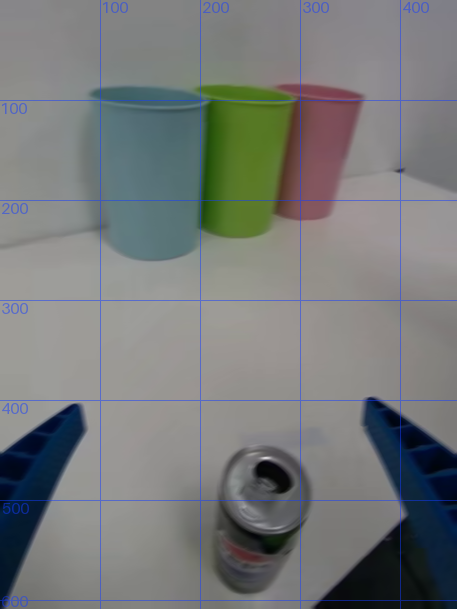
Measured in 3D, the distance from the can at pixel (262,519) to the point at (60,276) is 18.3 inches.
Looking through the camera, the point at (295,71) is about 28.4 inches away.
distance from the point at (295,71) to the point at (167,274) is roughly 19.3 inches
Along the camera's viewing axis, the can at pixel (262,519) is 8.0 inches out.
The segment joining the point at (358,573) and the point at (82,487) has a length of 8.9 inches.
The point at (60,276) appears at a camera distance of 21.6 inches.
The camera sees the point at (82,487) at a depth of 12.1 inches.
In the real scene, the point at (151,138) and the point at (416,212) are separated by 25.2 inches, point to point.
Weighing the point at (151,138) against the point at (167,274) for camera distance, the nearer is the point at (151,138).
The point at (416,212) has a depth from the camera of 33.3 inches.
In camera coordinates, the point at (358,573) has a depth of 10.9 inches.
